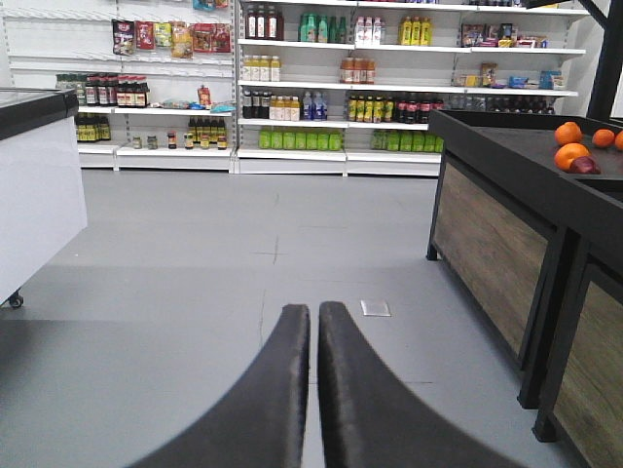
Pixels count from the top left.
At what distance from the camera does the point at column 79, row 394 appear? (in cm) 147.8
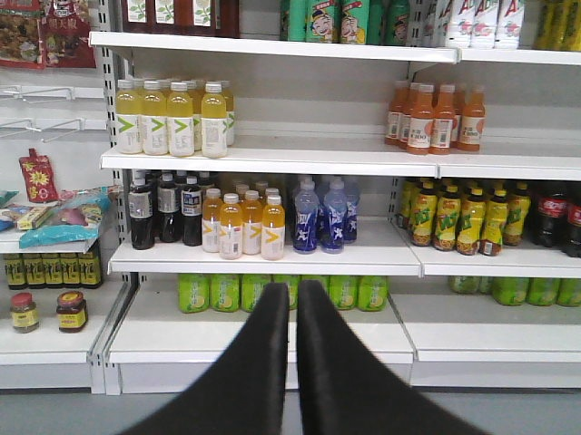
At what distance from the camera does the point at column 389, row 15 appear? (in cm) 133.3
